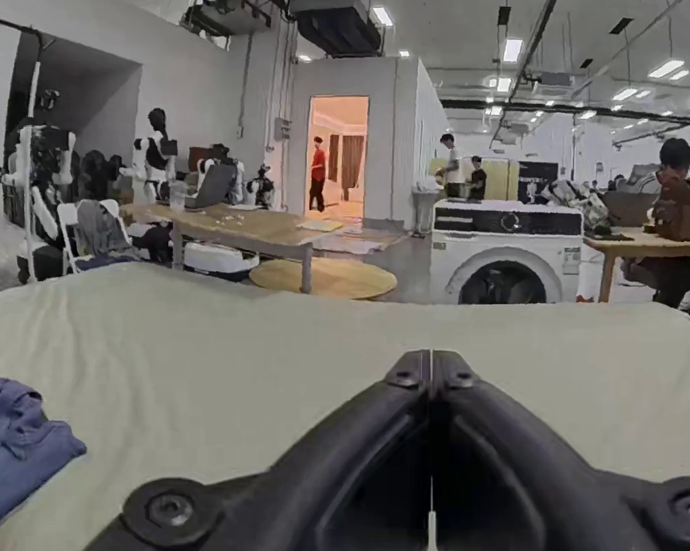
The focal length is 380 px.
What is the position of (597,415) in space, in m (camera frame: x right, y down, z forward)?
(0.376, 0.247, 0.491)

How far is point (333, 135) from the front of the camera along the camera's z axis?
6.483 meters

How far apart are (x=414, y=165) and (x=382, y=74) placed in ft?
5.552

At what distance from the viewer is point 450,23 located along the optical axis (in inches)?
270.48

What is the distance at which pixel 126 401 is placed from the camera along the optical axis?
1.815 feet

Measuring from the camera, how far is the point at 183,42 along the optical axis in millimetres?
4567

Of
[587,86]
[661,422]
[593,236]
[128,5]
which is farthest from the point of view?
[587,86]

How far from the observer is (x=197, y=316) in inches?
37.70

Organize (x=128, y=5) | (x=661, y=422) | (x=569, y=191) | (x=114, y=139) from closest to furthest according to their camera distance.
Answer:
(x=661, y=422) < (x=569, y=191) < (x=128, y=5) < (x=114, y=139)

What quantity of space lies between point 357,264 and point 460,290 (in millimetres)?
942

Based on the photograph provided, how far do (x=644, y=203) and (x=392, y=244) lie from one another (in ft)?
12.793

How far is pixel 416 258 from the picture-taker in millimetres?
4423

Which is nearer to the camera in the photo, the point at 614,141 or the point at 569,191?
the point at 569,191

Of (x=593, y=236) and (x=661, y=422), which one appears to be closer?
(x=661, y=422)

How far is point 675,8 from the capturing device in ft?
11.984

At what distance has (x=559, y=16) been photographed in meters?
6.146

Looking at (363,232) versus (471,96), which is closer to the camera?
(363,232)

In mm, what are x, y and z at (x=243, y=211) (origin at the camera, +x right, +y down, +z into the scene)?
(-494, -292, 1790)

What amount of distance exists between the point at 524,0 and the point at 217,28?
20.295 feet

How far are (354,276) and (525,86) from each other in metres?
7.419

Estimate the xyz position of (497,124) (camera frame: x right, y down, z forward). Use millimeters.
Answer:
(3260, -3225, 7228)

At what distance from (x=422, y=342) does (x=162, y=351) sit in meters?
0.562

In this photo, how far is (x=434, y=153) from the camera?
7233 millimetres
